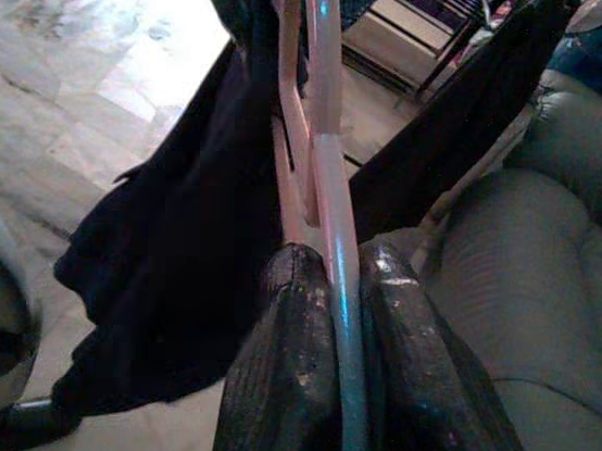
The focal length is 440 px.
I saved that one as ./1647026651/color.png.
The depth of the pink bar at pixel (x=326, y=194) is 8.8cm.
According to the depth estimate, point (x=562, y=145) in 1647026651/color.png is 84.8cm from the camera.
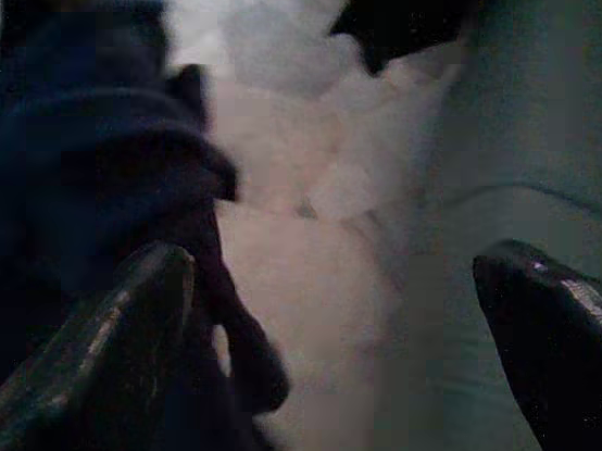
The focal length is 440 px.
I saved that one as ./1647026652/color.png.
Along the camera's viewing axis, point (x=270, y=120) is 93.1cm out.
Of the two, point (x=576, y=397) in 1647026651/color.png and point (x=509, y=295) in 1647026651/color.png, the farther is point (x=509, y=295) in 1647026651/color.png.
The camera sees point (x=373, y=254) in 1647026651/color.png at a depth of 8.1cm.
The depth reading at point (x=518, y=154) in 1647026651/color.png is 88.1cm.
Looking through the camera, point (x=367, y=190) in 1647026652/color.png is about 91.3cm away.
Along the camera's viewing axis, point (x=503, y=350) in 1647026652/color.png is 8.7cm out.
